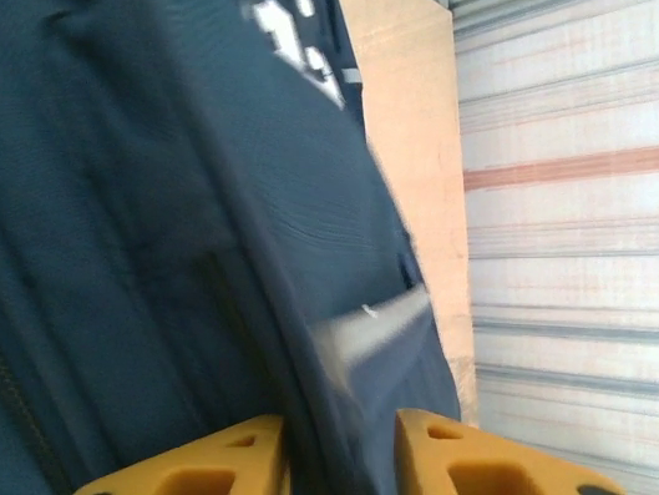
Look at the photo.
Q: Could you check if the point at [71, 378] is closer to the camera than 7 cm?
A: No
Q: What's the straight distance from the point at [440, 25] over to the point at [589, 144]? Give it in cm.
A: Looks like 25.0 cm.
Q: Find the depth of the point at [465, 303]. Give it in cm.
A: The point at [465, 303] sits about 67.3 cm away.
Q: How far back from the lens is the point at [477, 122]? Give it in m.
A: It's about 0.720 m away.
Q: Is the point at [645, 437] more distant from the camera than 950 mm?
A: No
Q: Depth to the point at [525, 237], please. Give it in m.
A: Looks like 0.697 m.
